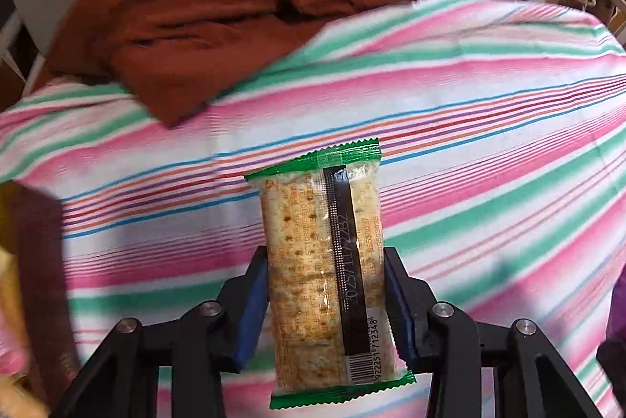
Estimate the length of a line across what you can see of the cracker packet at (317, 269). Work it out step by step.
Real size ≈ 4.5 cm
Endpoints: (269, 275), (383, 263)
Apparent size = √((383 - 269)² + (275 - 263)²) = 115 px
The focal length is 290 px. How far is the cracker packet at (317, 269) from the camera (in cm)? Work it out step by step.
Distance from the camera = focal length · real size / apparent size = 290 · 4.5 / 115 = 11.3 cm
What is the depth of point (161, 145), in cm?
17.8
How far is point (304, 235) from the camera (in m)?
0.111
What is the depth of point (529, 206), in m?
0.181
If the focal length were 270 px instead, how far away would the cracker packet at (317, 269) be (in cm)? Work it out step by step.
Distance from the camera = focal length · real size / apparent size = 270 · 4.5 / 115 = 10.6 cm
